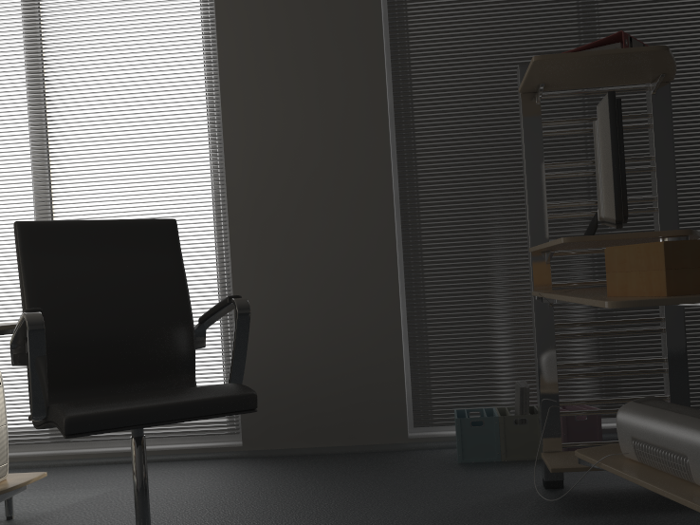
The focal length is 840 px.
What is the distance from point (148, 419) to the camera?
2053 millimetres

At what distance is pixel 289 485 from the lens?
339 centimetres

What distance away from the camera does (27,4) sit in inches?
172

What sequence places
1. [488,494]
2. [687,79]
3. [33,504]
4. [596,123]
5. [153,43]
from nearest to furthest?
1. [596,123]
2. [488,494]
3. [33,504]
4. [687,79]
5. [153,43]

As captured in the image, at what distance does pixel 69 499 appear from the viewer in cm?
341

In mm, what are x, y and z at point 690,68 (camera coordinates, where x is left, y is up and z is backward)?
(-1603, 909, -3938)

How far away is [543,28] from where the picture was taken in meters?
4.01

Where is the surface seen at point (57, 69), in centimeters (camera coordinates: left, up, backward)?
(149, 98, -437)

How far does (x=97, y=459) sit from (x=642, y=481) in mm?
2882

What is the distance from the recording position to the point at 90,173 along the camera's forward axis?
4.22m

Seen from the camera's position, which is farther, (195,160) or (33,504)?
(195,160)

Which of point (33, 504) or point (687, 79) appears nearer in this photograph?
point (33, 504)

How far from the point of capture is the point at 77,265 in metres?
2.53

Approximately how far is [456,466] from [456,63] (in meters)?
1.89

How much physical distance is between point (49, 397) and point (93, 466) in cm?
177

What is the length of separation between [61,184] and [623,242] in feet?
9.34

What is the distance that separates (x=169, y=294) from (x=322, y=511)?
98 centimetres

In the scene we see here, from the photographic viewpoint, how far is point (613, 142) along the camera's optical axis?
7.94 feet

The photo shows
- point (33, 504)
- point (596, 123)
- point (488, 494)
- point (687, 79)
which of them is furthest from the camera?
point (687, 79)

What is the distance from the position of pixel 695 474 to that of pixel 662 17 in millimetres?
2715

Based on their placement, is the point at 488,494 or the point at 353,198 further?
the point at 353,198

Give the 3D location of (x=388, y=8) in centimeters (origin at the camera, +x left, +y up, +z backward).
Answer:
(-19, 122, -408)

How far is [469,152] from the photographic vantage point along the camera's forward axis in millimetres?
4030
